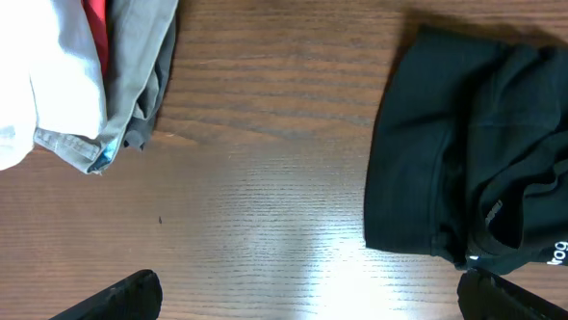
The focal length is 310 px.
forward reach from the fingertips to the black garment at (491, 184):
14 cm
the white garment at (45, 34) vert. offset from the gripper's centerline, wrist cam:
7 cm up
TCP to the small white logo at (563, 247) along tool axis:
15 cm
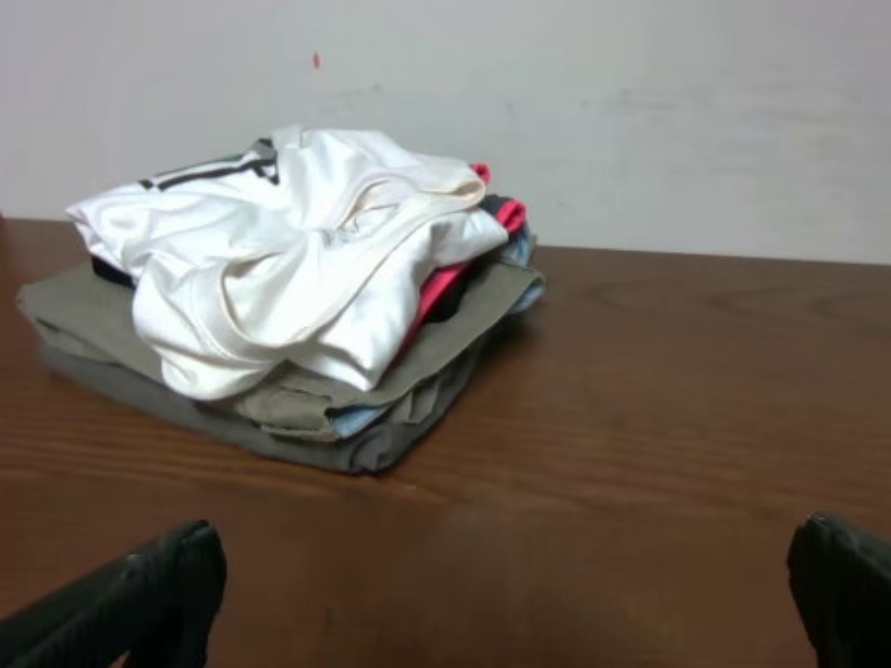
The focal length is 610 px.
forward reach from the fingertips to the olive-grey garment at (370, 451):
18 cm
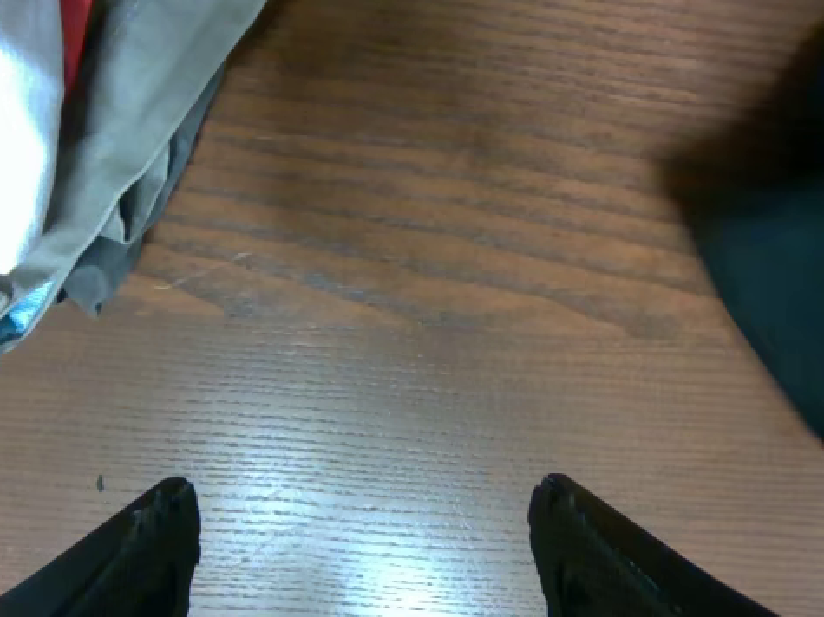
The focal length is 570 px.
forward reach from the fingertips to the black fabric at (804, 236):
15 cm
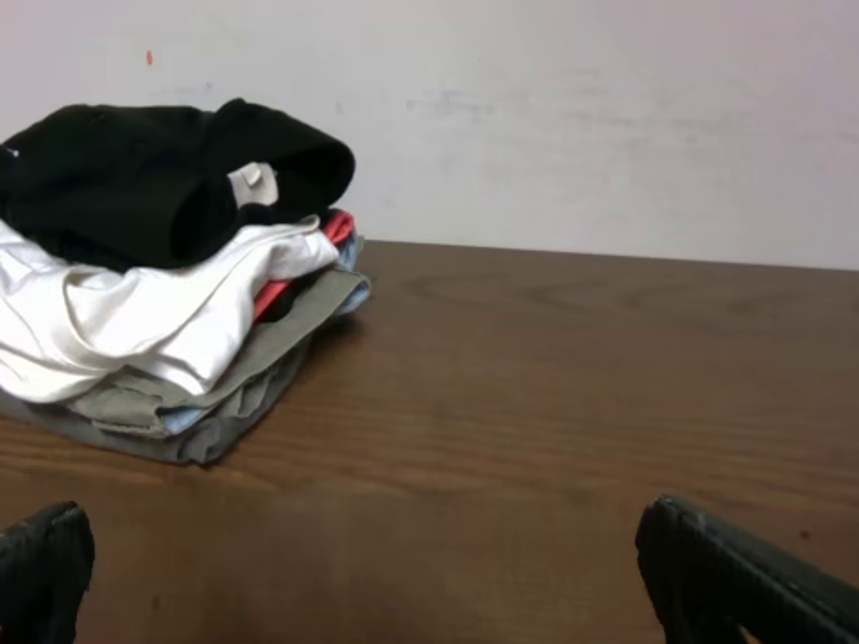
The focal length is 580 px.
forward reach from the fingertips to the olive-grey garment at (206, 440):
18 cm
